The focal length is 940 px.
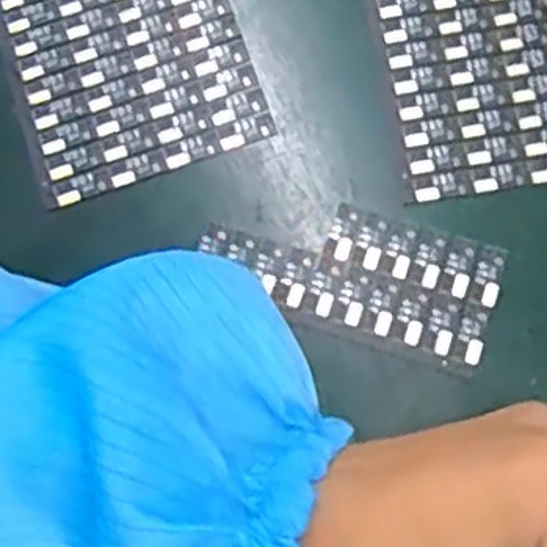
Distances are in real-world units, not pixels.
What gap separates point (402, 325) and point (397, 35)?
106 millimetres

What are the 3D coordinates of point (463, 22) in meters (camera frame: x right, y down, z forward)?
(0.069, -0.091, 0.337)

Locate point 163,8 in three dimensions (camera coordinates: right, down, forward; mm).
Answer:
(-41, -98, 345)

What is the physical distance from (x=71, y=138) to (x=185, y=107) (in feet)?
0.14

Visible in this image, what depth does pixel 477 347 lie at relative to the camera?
0.31 metres

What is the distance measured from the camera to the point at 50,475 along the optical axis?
250 mm

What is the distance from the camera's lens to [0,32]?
344 mm

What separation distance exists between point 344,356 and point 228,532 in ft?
0.30

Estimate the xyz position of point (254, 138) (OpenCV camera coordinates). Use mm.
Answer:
(-7, -48, 331)

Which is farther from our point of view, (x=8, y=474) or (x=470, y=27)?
(x=470, y=27)

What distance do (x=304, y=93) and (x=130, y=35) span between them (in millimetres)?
68

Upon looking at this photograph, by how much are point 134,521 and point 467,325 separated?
0.13 metres

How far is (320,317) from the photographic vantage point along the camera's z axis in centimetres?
31.3

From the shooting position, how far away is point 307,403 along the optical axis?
0.27 meters

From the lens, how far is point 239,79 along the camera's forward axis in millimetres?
336

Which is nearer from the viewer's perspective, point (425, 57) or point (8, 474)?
point (8, 474)

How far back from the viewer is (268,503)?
9.44 inches

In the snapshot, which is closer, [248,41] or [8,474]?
[8,474]

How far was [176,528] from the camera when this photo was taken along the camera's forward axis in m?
0.23

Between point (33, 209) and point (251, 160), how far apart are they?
0.08m

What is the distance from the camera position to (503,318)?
30.7cm
